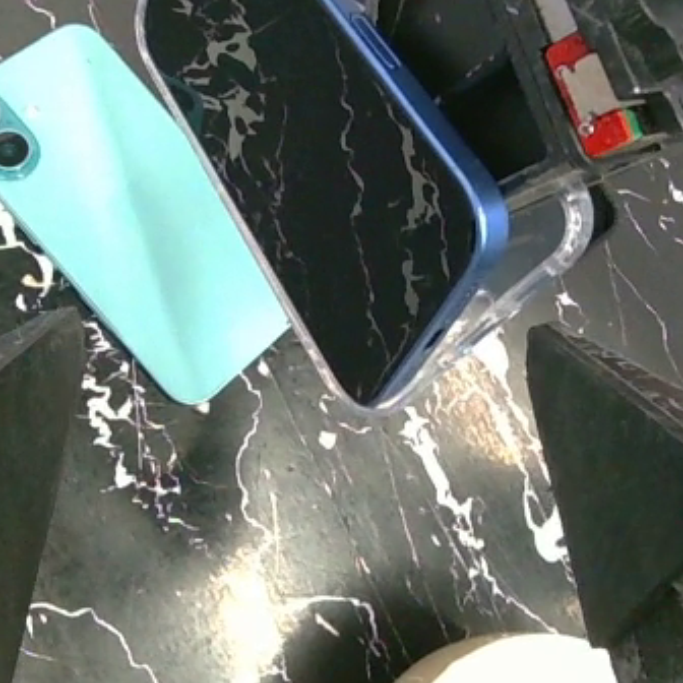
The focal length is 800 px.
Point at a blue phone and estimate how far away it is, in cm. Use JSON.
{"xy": [66, 135], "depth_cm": 29.7}
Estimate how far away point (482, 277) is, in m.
0.148
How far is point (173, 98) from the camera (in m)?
0.222
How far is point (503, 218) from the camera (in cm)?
14.2
